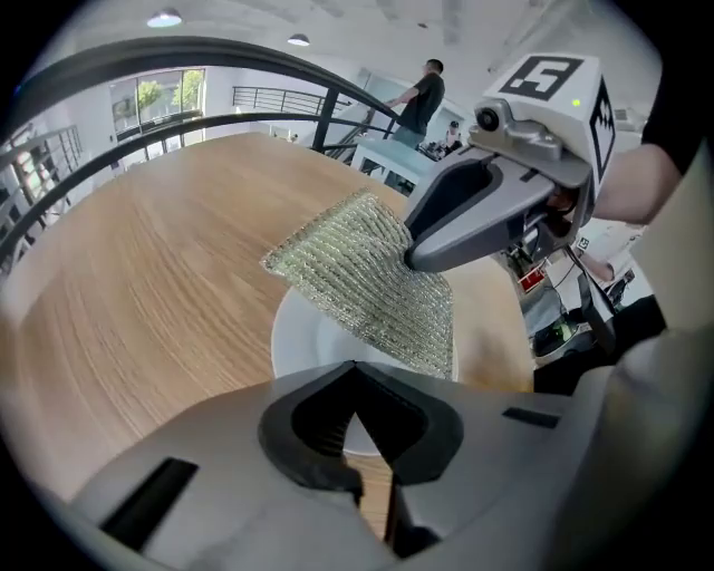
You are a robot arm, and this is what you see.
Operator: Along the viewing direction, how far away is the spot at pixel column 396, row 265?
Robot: Approximately 0.118 m.
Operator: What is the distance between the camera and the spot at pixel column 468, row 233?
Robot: Approximately 0.102 m.
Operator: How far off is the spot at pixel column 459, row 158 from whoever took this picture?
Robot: Approximately 0.123 m.
